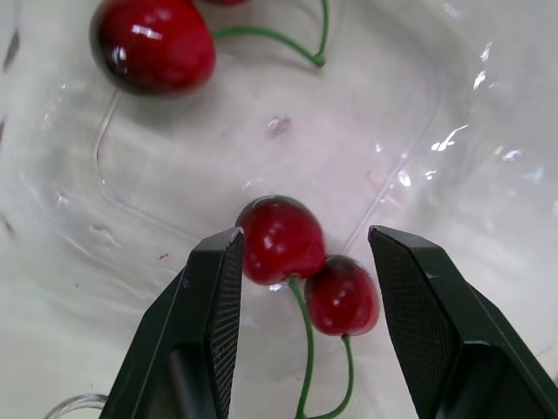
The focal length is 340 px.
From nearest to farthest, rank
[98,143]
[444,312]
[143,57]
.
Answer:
[444,312] → [143,57] → [98,143]

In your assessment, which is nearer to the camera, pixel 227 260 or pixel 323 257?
pixel 227 260

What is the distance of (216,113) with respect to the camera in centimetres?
11.8

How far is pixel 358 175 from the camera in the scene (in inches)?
5.37

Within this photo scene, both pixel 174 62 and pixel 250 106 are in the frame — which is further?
pixel 250 106

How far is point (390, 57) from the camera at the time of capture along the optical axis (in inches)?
4.95

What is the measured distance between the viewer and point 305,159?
0.425ft

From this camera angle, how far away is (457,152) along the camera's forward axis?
142mm

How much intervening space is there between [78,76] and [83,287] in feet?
0.244

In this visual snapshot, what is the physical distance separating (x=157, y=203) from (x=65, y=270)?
1.64 inches

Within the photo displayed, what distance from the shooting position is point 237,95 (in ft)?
0.387

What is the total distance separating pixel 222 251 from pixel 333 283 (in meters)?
0.070

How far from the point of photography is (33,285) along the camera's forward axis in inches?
4.83

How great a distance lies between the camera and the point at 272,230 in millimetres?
121

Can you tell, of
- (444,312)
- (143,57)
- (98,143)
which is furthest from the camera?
(98,143)

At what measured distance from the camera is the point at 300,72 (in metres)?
0.120

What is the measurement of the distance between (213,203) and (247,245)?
0.020 m

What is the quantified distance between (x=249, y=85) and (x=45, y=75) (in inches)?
2.51

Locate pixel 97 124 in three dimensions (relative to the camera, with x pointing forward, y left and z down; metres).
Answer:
(0.112, 0.060, -0.029)

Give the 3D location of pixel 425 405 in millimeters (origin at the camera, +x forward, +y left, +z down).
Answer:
(68, -29, 39)

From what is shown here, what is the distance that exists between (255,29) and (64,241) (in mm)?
98

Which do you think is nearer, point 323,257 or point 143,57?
point 143,57

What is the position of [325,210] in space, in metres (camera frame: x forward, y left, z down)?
(0.137, -0.018, 0.000)
